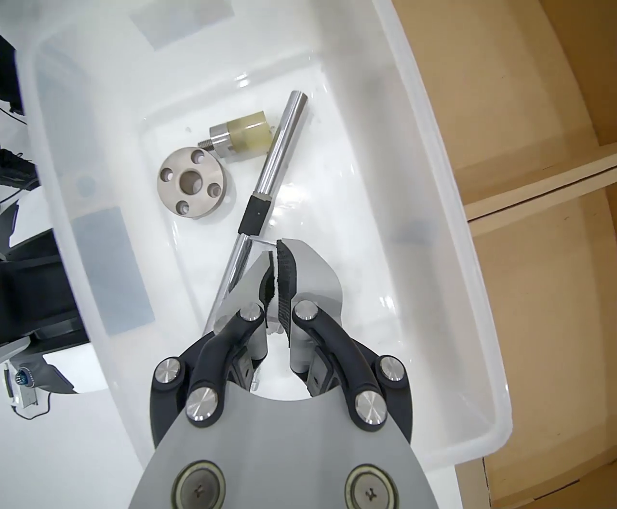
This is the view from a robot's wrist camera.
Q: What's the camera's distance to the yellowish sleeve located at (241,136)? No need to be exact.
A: Depth: 18 cm.
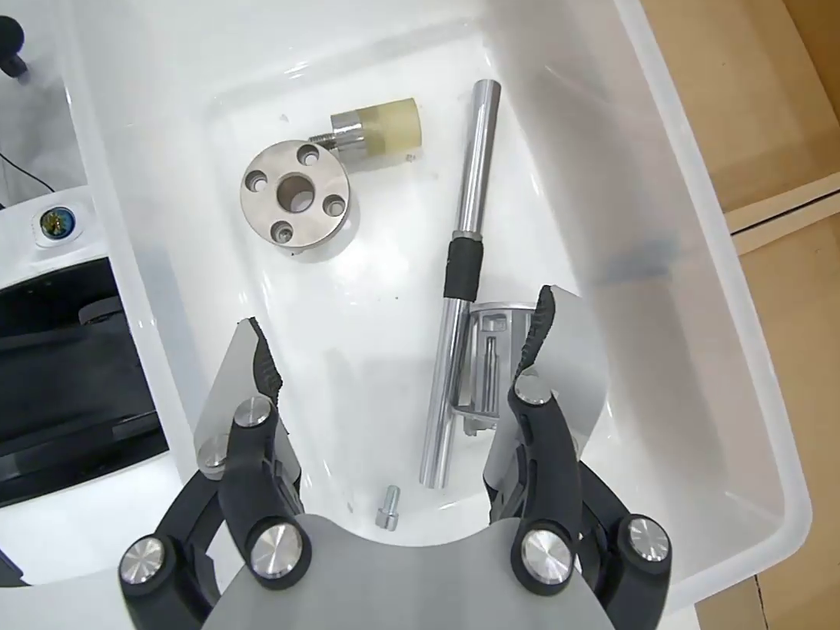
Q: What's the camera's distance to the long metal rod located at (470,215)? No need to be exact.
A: Depth: 21 cm.
